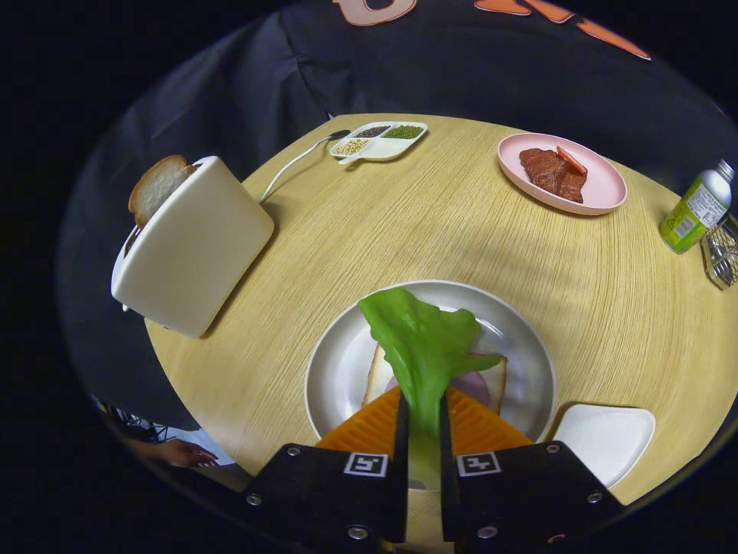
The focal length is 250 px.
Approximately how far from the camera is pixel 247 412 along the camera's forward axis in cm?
22.2

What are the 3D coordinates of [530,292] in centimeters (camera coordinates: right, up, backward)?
(14.7, -1.6, -19.7)

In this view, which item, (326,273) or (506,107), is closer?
(326,273)

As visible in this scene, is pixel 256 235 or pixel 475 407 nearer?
pixel 475 407

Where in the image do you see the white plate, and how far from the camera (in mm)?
(333, 362), 205 mm

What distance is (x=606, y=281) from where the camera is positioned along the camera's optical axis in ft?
0.56

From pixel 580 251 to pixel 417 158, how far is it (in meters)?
0.29

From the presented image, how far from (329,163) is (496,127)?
342 millimetres

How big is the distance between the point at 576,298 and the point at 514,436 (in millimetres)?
180

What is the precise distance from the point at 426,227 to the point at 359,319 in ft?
0.47

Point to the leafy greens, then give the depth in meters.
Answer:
(423, 346), 0.140 meters

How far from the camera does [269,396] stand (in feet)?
0.74

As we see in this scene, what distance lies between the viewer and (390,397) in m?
0.12

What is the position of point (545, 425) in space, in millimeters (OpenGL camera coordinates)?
(124, -129, -122)

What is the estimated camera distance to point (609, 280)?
169 millimetres

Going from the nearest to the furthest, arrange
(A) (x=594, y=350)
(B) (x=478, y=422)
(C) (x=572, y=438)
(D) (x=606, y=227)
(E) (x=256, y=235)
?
(B) (x=478, y=422) → (C) (x=572, y=438) → (A) (x=594, y=350) → (D) (x=606, y=227) → (E) (x=256, y=235)

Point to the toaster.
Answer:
[194,246]

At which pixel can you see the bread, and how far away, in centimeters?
(493, 378), 15.1 centimeters

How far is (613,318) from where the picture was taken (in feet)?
0.49

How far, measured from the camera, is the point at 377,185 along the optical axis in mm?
344

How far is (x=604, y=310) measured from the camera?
0.16 metres
